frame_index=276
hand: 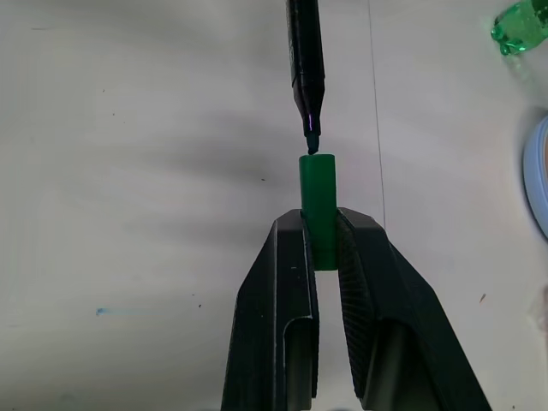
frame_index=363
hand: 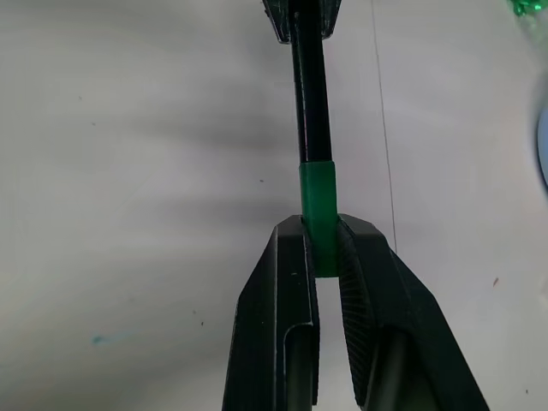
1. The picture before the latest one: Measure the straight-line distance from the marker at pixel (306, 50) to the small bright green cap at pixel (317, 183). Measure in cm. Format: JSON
{"result_cm": 4.9}
